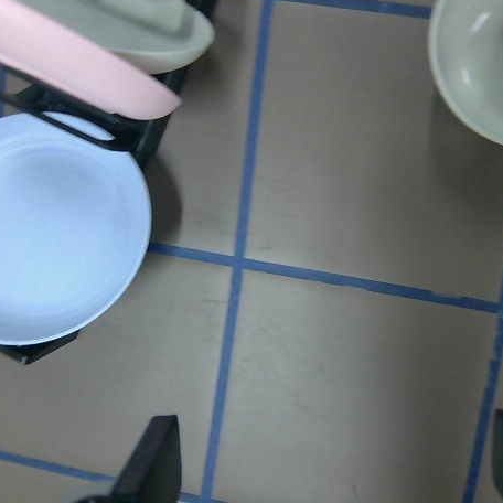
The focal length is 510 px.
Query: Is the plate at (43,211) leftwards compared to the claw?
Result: yes
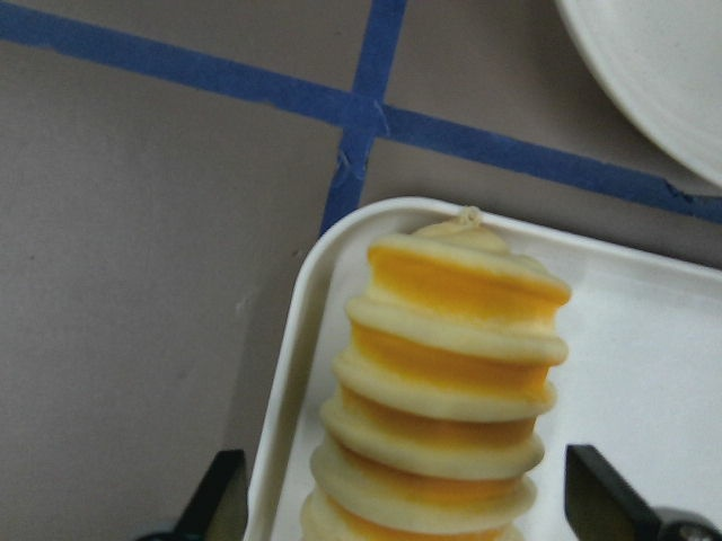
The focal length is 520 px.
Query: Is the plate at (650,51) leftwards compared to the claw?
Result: no
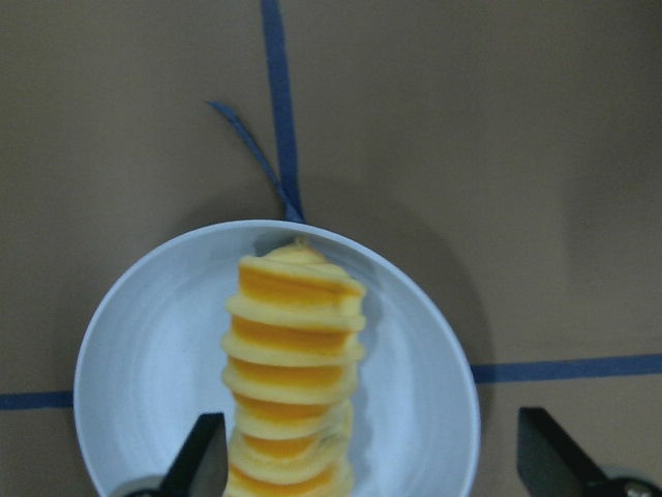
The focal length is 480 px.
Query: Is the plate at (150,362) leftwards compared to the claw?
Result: yes
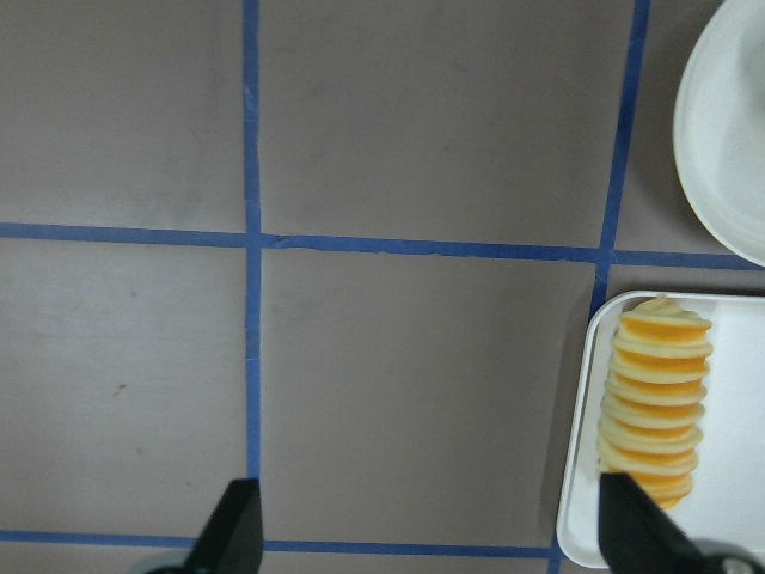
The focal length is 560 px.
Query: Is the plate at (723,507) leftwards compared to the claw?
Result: no
